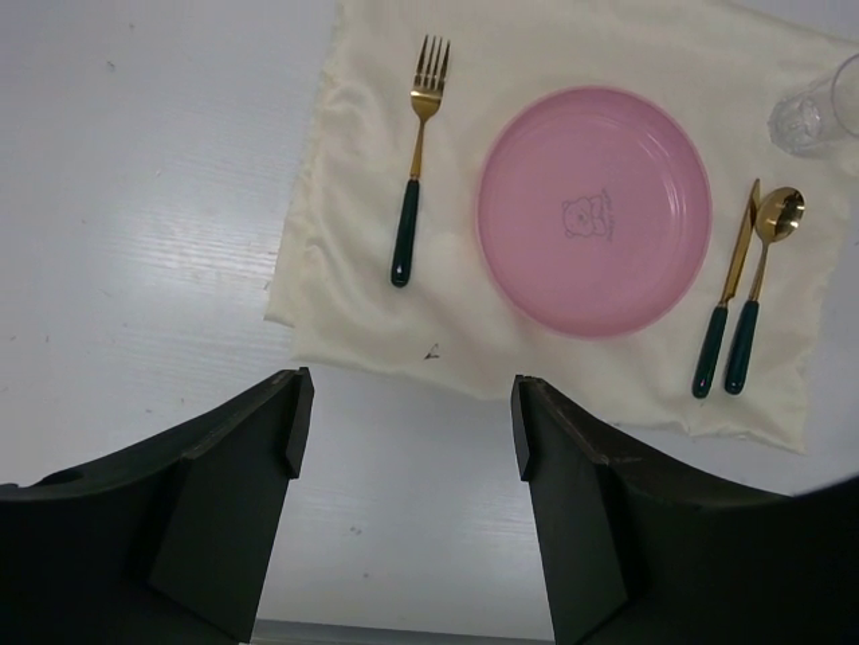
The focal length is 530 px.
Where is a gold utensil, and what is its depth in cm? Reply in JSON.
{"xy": [431, 74], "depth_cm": 41.0}
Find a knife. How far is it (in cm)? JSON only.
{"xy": [708, 356], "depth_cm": 45.7}
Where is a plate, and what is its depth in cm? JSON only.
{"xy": [595, 208], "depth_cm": 43.6}
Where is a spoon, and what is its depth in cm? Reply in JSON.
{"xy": [783, 208], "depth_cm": 45.1}
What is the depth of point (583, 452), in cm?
9.0
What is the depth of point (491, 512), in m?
0.45
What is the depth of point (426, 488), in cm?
44.0
